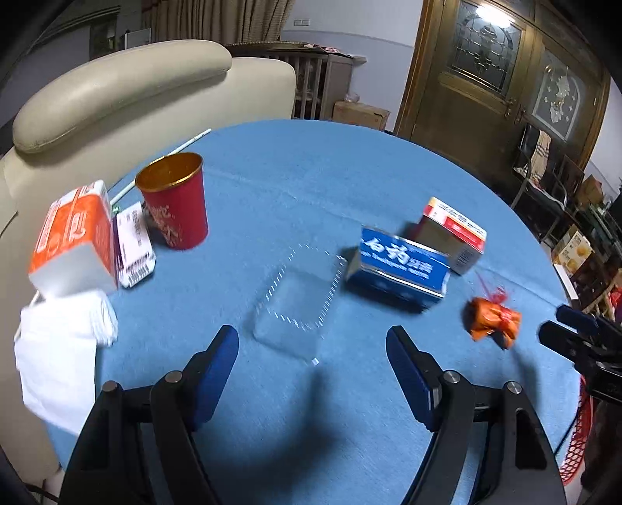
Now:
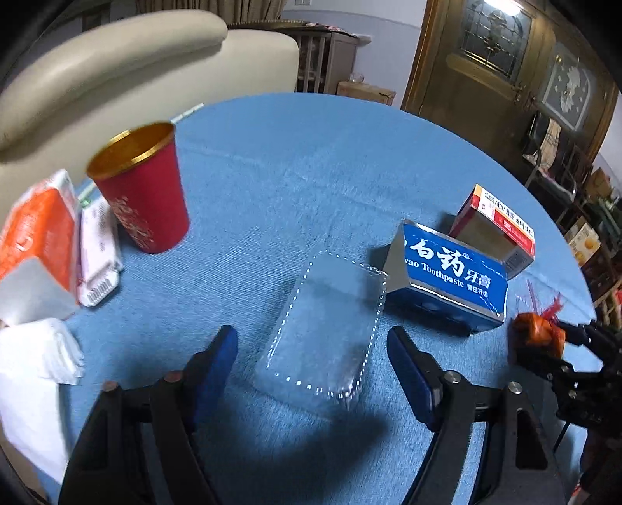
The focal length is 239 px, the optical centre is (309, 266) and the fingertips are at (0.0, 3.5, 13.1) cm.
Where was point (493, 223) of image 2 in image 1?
[442, 226]
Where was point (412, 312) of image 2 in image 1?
[370, 292]
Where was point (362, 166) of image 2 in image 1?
[343, 186]
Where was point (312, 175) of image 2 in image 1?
[301, 194]
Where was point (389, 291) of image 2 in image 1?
[350, 274]
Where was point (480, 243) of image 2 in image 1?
[435, 243]
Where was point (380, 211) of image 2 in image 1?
[354, 221]
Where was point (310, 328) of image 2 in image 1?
[292, 300]
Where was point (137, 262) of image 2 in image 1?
[166, 256]
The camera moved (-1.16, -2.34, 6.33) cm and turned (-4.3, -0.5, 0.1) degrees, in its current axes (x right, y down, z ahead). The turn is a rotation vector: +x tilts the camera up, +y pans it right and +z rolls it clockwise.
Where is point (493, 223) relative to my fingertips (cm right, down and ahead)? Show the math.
Match in image 1: (442, 226)
Lens distortion: too large to triangulate
Estimated depth ~ 15.5 cm
Right of the camera ~ 15.5 cm
Down from the camera ~ -3.6 cm
From the fingertips = (right, down, depth) - fingertips = (15.5, -3.6, 15.5) - (0.0, 3.5, 13.1) = (15.5, -7.1, 2.4) cm
Between the fingers? no
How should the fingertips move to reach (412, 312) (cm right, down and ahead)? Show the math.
Match in image 1: (370, 292)
Lens distortion: too large to triangulate
Estimated depth ~ 15.3 cm
Right of the camera ~ 7.1 cm
Down from the camera ~ 3.2 cm
From the fingertips = (right, down, depth) - fingertips = (7.1, 3.2, 15.3) - (0.0, 3.5, 13.1) = (7.1, -0.3, 2.2) cm
Between the fingers? no
